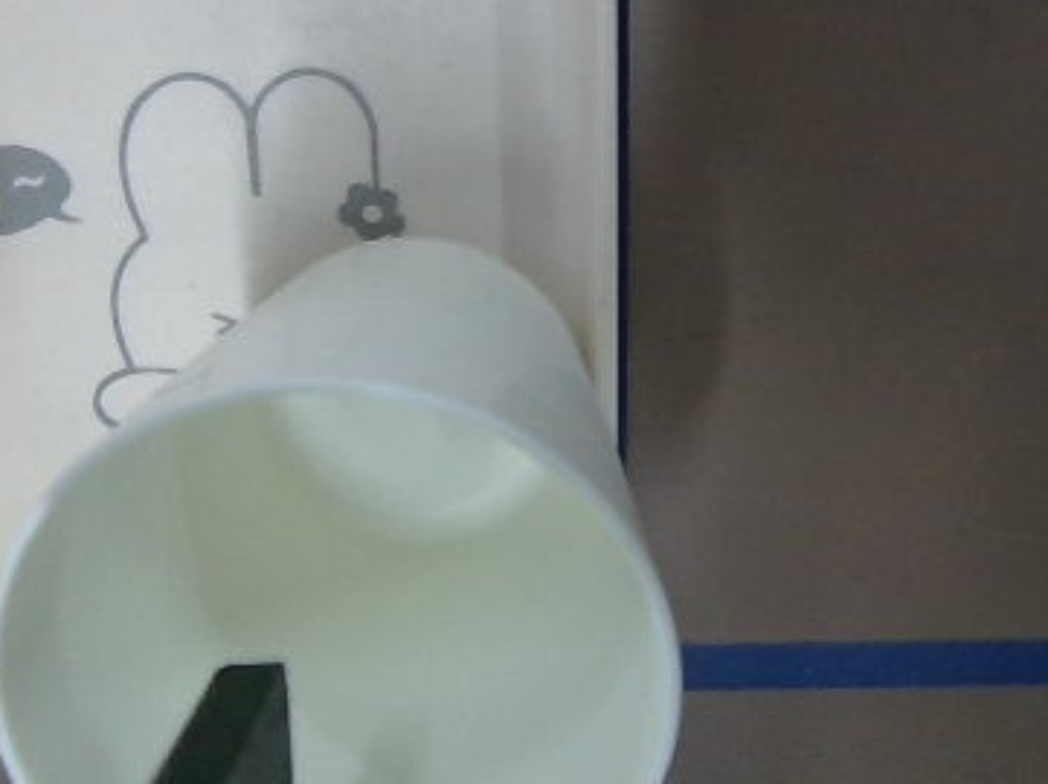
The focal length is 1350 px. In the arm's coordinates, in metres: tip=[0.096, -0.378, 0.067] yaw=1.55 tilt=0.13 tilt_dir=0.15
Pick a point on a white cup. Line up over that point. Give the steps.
White cup: pixel (373, 495)
Going straight down, the gripper lands at: (665, 428)
Gap right in the picture ≈ -0.052 m
Gap up in the picture ≈ -0.010 m
Picture right, in the arm's axes = (cos(yaw), sin(yaw)) = (cos(1.55), sin(1.55)) = (0.021, 1.000)
Picture up, in the arm's axes = (-sin(yaw), cos(yaw)) = (-1.000, 0.021)
Move = gap right × picture right + gap up × picture up = -0.052 × (0.021, 1.000) + (-0.010) × (-1.000, 0.021) = (0.009, -0.052) m
Goal = tip + move = (0.096, -0.378) + (0.009, -0.052) = (0.105, -0.430) m
Distance to move = √(0.009² + (-0.052)²) = 0.053 m
Lined up already (within 0.02 m)? 0.053 ≥ 0.02, so no
